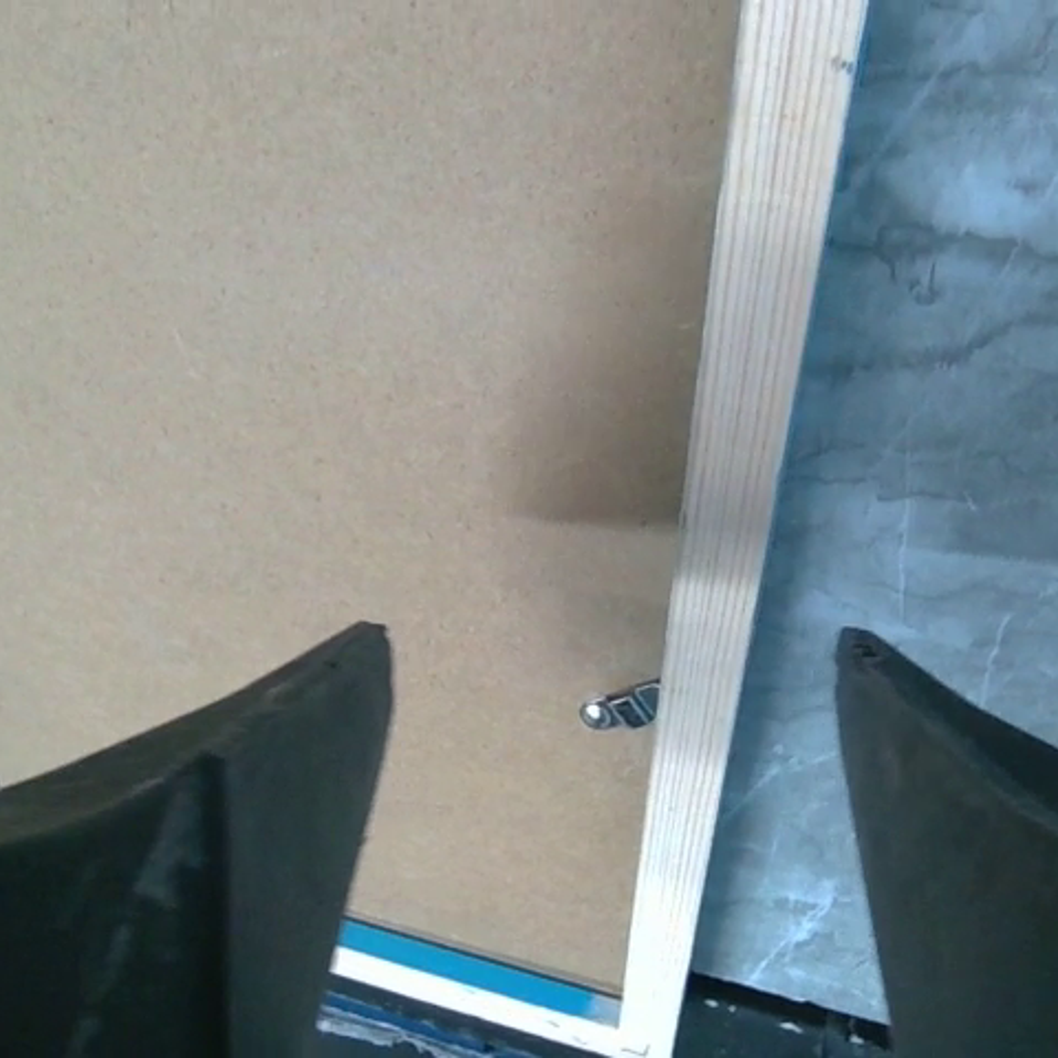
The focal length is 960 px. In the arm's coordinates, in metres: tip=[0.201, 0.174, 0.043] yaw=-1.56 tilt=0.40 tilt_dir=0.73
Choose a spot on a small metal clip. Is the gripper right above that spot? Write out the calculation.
Small metal clip: pixel (627, 706)
Going straight down, the gripper lands at: (669, 524)
Gap right in the image ≈ -0.007 m
Gap up in the image ≈ -0.044 m
Image right, in the arm's axes = (cos(yaw), sin(yaw)) = (cos(-1.56), sin(-1.56)) = (0.011, -1.000)
Image up, in the arm's axes = (-sin(yaw), cos(yaw)) = (1.000, 0.011)
Move = gap right · image right + gap up · image up = -0.007 · (0.011, -1.000) + (-0.044) · (1.000, 0.011) = (-0.044, 0.007) m
Goal = tip + move = (0.201, 0.174) + (-0.044, 0.007) = (0.157, 0.181) m
Distance to move = √((-0.044)² + 0.007²) = 0.045 m
Lined up (within 0.02 m)? 0.045 ≥ 0.02, so no
